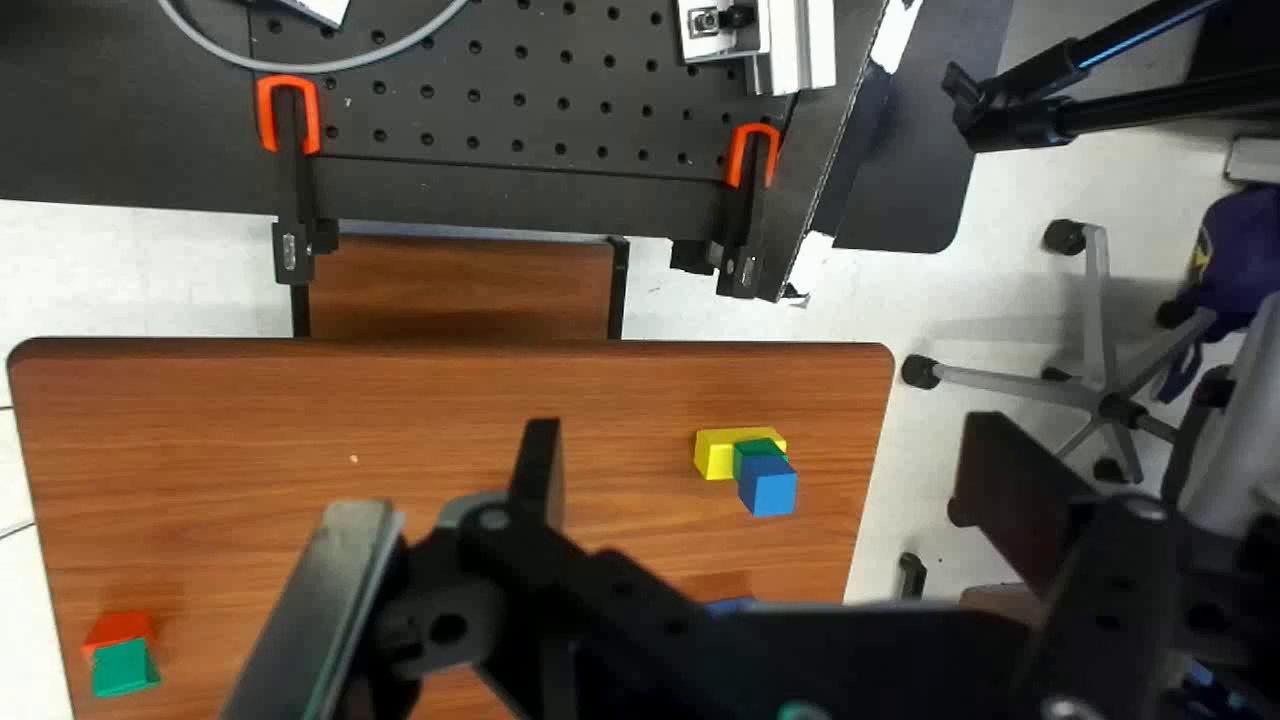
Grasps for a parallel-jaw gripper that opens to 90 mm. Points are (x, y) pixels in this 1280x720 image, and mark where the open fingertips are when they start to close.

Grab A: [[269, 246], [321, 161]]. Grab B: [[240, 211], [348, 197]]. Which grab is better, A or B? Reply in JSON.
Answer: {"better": "B", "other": "finger_hits_object"}

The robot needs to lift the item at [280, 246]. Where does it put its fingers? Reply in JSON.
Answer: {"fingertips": [[261, 184], [333, 189]]}

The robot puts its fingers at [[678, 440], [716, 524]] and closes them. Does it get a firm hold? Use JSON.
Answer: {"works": false, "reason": "misses"}

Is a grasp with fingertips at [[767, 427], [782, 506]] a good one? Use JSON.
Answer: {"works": true}

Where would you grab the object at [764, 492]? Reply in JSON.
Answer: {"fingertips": [[722, 513], [795, 431]]}

